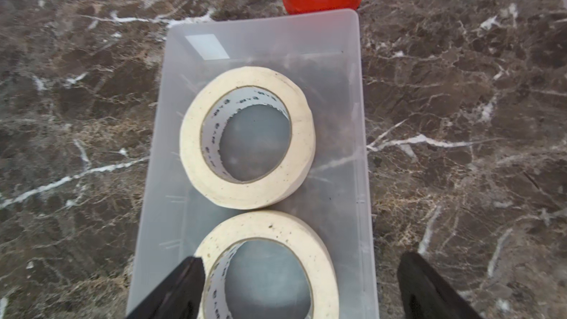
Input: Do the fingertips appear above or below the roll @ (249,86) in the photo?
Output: Below
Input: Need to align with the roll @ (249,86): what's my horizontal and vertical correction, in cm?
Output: Left by 4.3 centimeters; up by 2.7 centimeters
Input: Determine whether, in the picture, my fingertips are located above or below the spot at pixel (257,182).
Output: Below
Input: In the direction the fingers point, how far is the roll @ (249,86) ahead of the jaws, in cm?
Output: About 14.8 centimeters
